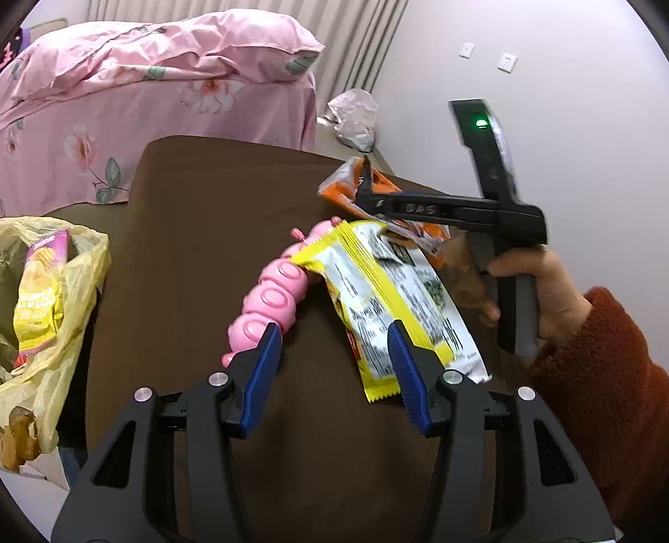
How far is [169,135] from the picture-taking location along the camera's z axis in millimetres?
352

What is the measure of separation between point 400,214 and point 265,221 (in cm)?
11.8

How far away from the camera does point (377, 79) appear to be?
66.31 inches

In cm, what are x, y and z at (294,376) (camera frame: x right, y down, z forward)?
(-2.4, 6.4, 14.9)

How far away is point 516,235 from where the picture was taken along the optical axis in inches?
5.57

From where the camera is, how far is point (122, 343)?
11.4cm

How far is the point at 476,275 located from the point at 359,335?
0.113 meters

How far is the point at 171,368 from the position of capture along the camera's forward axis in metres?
0.120

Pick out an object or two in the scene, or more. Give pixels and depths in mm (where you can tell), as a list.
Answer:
- yellow snack wrapper (377, 293): 166 mm
- brown table (198, 232): 191 mm
- red knitted sleeve (604, 377)
- yellow plastic bag (49, 334)
- pink plastic toy (272, 297): 153 mm

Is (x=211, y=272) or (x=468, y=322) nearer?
(x=211, y=272)

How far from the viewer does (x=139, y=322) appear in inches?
4.98

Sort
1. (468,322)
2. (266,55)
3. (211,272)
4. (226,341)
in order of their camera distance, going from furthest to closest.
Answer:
(266,55) > (468,322) > (211,272) > (226,341)

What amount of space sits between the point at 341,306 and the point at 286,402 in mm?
69

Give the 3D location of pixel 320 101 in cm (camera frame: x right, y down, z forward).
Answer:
(-11.2, -140.5, 183.5)

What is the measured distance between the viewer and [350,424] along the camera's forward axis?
0.460ft

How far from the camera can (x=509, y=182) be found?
0.143 m

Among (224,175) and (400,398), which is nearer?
(400,398)

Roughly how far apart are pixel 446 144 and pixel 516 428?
4.184 ft
